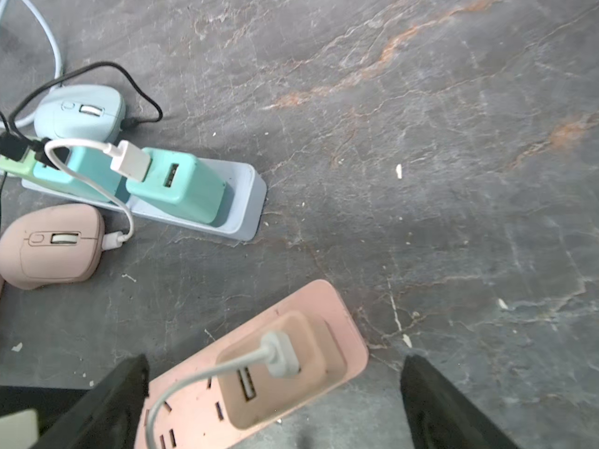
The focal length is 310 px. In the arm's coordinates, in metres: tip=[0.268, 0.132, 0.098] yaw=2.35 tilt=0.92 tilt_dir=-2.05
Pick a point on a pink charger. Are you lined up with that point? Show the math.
Pink charger: pixel (310, 366)
Where the gripper would land, going straight down: (285, 370)
Error right in the picture ≈ 0.006 m
Error up in the picture ≈ 0.001 m
Picture right, in the arm's axes = (cos(yaw), sin(yaw)) = (cos(2.35), sin(2.35)) = (-0.703, 0.711)
Picture up, in the arm's axes = (-sin(yaw), cos(yaw)) = (-0.711, -0.703)
Move = error right × picture right + error up × picture up = 0.006 × (-0.703, 0.711) + 0.001 × (-0.711, -0.703) = (-0.005, 0.004) m
Goal = tip + move = (0.268, 0.132) + (-0.005, 0.004) = (0.263, 0.136) m
Length of the move = √((-0.005)² + 0.004²) = 0.006 m
Lined up (within 0.02 m)? 0.006 < 0.02, so yes
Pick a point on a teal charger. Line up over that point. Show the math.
Teal charger: pixel (176, 188)
Where the gripper would land, going straight down: (285, 370)
Error right in the picture ≈ -0.059 m
Error up in the picture ≈ 0.071 m
Picture right, in the arm's axes = (cos(yaw), sin(yaw)) = (cos(2.35), sin(2.35)) = (-0.703, 0.711)
Picture up, in the arm's axes = (-sin(yaw), cos(yaw)) = (-0.711, -0.703)
Move = error right × picture right + error up × picture up = -0.059 × (-0.703, 0.711) + 0.071 × (-0.711, -0.703) = (-0.009, -0.092) m
Goal = tip + move = (0.268, 0.132) + (-0.009, -0.092) = (0.259, 0.040) m
Length of the move = √((-0.009)² + (-0.092)²) = 0.092 m
Lined up before the move (within 0.02 m)? 0.092 ≥ 0.02, so no
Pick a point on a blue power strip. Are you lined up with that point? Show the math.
Blue power strip: pixel (243, 207)
Where the gripper would land, going straight down: (285, 370)
Error right in the picture ≈ -0.046 m
Error up in the picture ≈ 0.077 m
Picture right, in the arm's axes = (cos(yaw), sin(yaw)) = (cos(2.35), sin(2.35)) = (-0.703, 0.711)
Picture up, in the arm's axes = (-sin(yaw), cos(yaw)) = (-0.711, -0.703)
Move = error right × picture right + error up × picture up = -0.046 × (-0.703, 0.711) + 0.077 × (-0.711, -0.703) = (-0.022, -0.087) m
Goal = tip + move = (0.268, 0.132) + (-0.022, -0.087) = (0.246, 0.045) m
Length of the move = √((-0.022)² + (-0.087)²) = 0.090 m
Lined up (within 0.02 m)? 0.090 ≥ 0.02, so no
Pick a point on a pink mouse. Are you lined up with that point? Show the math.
Pink mouse: pixel (49, 246)
Where the gripper would land, going straight down: (285, 370)
Error right in the picture ≈ -0.205 m
Error up in the picture ≈ 0.064 m
Picture right, in the arm's axes = (cos(yaw), sin(yaw)) = (cos(2.35), sin(2.35)) = (-0.703, 0.711)
Picture up, in the arm's axes = (-sin(yaw), cos(yaw)) = (-0.711, -0.703)
Move = error right × picture right + error up × picture up = -0.205 × (-0.703, 0.711) + 0.064 × (-0.711, -0.703) = (0.099, -0.191) m
Goal = tip + move = (0.268, 0.132) + (0.099, -0.191) = (0.367, -0.059) m
Length of the move = √(0.099² + (-0.191)²) = 0.215 m
Lined up (within 0.02 m)? 0.215 ≥ 0.02, so no
